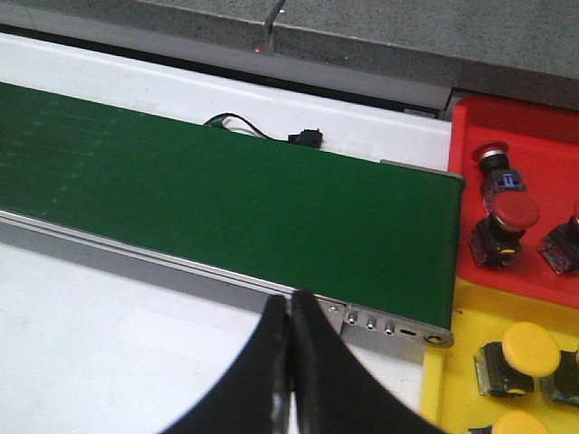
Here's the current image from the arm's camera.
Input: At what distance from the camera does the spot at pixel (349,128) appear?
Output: 546 mm
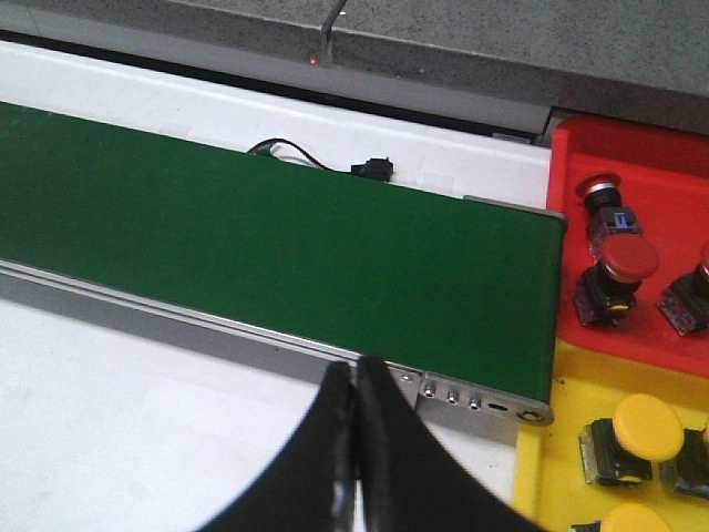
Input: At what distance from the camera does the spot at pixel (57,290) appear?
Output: 460 mm
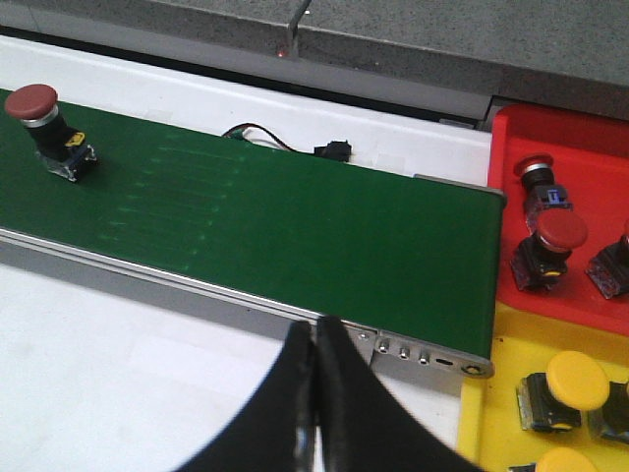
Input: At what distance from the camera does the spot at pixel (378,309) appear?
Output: 348 mm
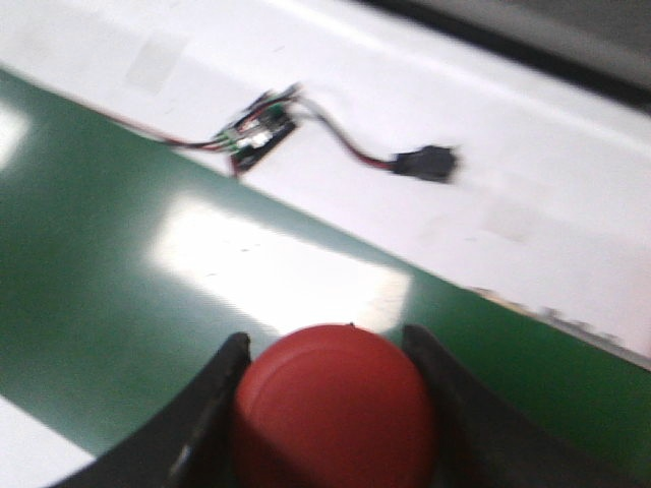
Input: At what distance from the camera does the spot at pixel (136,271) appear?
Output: 257 mm
